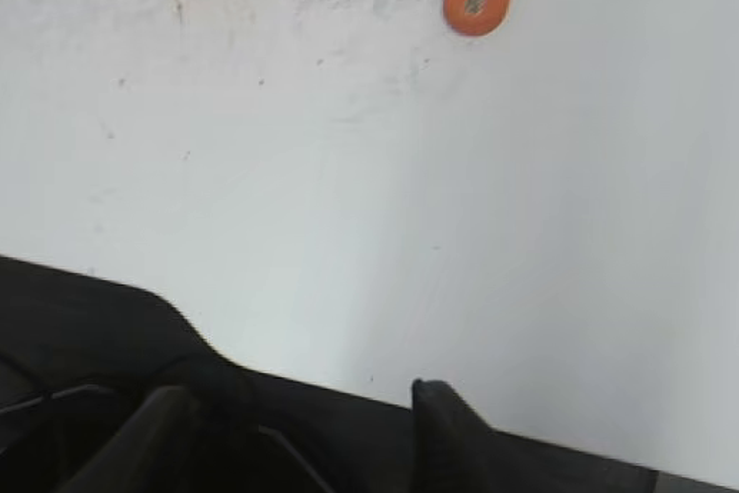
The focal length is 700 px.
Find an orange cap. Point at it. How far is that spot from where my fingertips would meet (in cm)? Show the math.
Where the fingertips would meet: pixel (301, 442), depth: about 12.1 cm
Orange cap: pixel (473, 0), depth: about 30.4 cm
Forward = object depth - fingertip depth = 30.4 - 12.1 = 18.3 cm
Right of the fingertips: about 7.3 cm
Down from the fingertips: about -15.2 cm
Straight-line distance = sqrt(forward^2 + right^2 + down^2) = sqrt(18.3^2 + 7.3^2 + (-15.2)^2) = 24.9 cm
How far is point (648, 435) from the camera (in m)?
0.287
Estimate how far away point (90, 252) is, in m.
0.329
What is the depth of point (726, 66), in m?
0.295
